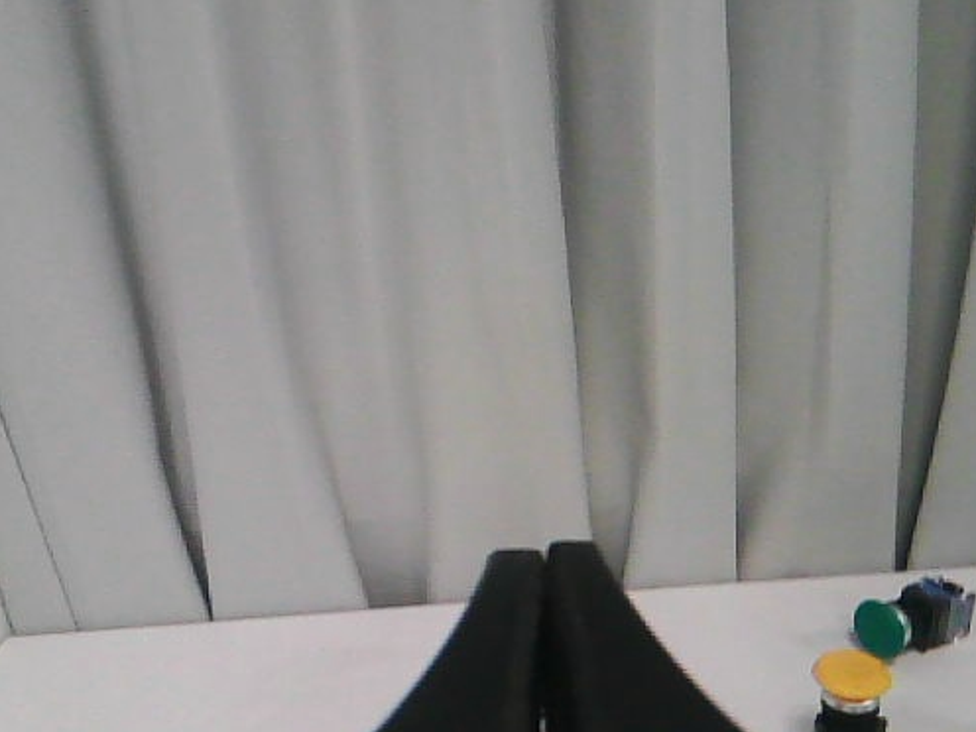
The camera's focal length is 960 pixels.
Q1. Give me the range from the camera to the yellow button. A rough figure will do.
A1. 19 inches

